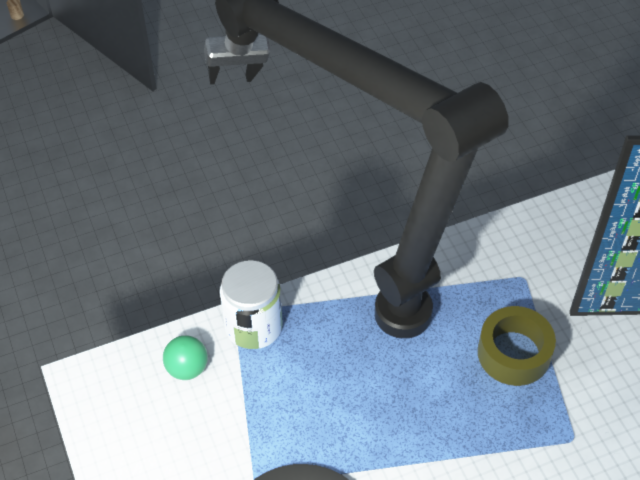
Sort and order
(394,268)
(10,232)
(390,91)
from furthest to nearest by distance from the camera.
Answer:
(10,232) → (394,268) → (390,91)

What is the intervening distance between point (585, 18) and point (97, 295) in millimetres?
1593

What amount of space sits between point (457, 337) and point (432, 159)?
44.5cm

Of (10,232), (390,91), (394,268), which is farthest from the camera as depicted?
(10,232)

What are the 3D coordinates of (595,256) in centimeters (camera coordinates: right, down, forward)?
(36.7, 2.2, 148.1)

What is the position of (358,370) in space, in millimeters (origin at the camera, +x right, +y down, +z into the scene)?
(58, 196, 1672)

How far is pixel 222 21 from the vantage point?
5.554 feet

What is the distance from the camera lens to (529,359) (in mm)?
1627

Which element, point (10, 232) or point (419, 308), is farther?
point (10, 232)

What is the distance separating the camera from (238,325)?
164.1 centimetres

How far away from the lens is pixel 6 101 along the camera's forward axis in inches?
117.85

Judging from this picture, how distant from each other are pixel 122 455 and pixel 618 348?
0.759 m

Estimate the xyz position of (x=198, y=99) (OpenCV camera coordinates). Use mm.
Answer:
(-327, -378, 2995)

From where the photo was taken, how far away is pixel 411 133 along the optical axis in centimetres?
291.9

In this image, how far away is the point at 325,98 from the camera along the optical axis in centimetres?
299.5

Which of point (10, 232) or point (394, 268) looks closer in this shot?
point (394, 268)

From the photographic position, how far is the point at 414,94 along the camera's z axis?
132.1cm

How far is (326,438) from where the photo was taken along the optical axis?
5.268ft

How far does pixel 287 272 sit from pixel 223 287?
1.042 meters

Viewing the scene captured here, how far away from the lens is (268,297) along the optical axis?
1606 mm

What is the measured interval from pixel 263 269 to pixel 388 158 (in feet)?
4.216

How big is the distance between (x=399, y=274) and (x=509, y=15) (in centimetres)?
178.5
